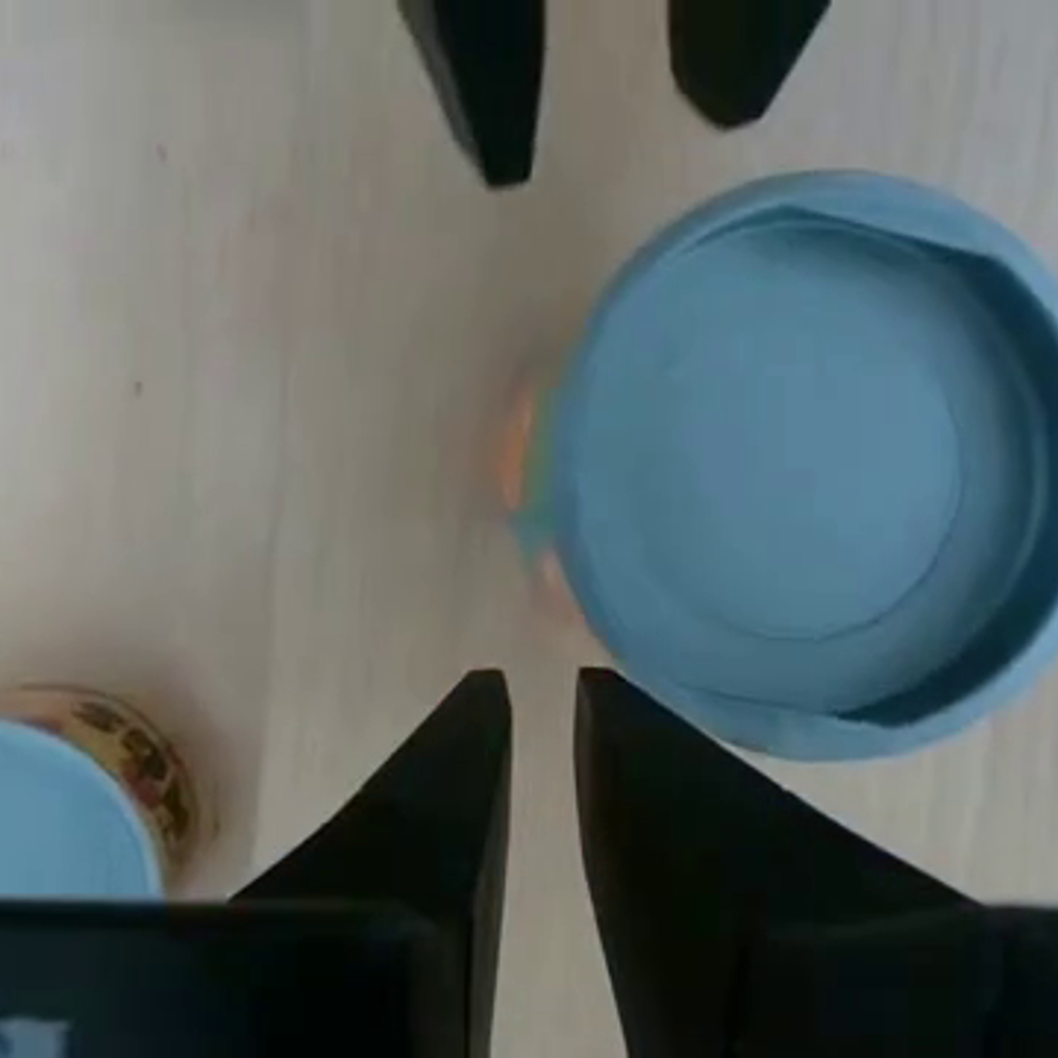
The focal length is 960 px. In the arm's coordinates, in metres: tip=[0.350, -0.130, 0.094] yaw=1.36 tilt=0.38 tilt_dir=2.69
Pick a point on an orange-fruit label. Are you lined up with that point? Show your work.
Orange-fruit label: at (151, 771)
Going straight down, the gripper lands at: (480, 658)
Error right in the picture ≈ -0.061 m
Error up in the picture ≈ -0.025 m
Picture right, in the arm's axes = (cos(yaw), sin(yaw)) = (cos(1.36), sin(1.36)) = (0.209, 0.978)
Picture up, in the arm's axes = (-sin(yaw), cos(yaw)) = (-0.978, 0.209)
Move = error right * picture right + error up * picture up = -0.061 * (0.209, 0.978) + (-0.025) * (-0.978, 0.209) = (0.012, -0.065) m
Goal = tip + move = (0.350, -0.130) + (0.012, -0.065) = (0.362, -0.195) m
Distance to move = sqrt(0.012^2 + (-0.065)^2) = 0.066 m
Lined up (within 0.02 m)? 0.066 >= 0.02, so no
